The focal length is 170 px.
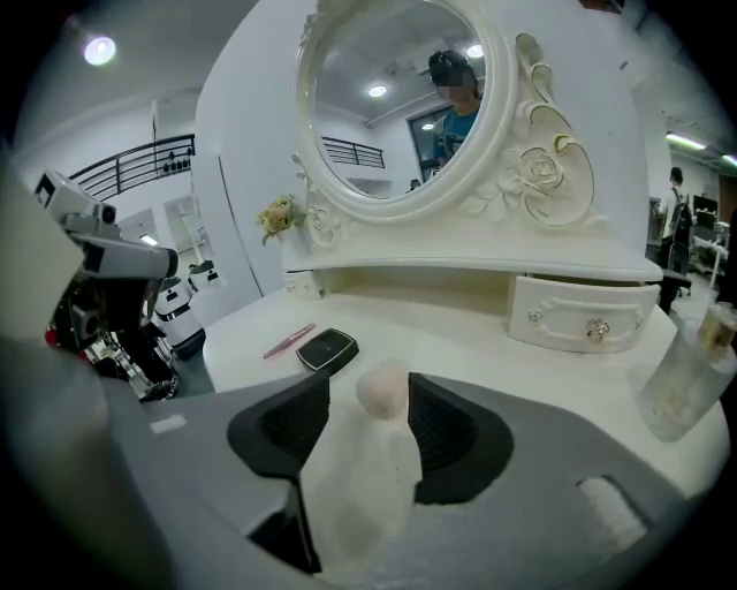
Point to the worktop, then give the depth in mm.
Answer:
(484, 347), 168 mm

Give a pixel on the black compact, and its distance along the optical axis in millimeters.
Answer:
[327, 349], 205 millimeters

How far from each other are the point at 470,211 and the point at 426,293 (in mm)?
164

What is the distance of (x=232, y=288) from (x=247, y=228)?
1.800ft

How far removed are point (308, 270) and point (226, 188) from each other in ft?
4.871

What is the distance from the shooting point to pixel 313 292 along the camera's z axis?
0.417 meters

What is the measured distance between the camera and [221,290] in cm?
121.5

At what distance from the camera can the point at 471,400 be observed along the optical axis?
6.5 cm

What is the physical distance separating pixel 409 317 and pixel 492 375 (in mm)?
145

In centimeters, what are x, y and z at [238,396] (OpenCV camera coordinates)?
(-6.0, 5.0, 6.2)

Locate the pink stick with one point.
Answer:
(290, 340)

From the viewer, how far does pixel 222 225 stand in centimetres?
114.1

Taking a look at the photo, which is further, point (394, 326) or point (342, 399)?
point (394, 326)

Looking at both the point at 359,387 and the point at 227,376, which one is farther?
the point at 227,376

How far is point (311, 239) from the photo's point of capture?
55.3 cm

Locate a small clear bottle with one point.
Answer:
(690, 371)

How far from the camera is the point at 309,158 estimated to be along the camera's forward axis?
398 millimetres

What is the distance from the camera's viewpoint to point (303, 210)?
1.894 ft

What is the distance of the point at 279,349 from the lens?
0.249 metres

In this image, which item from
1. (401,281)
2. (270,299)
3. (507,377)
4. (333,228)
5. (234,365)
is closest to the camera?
(507,377)

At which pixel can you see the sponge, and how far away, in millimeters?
(385, 393), 146 millimeters

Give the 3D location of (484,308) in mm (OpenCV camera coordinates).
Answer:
(173, 28, 231)
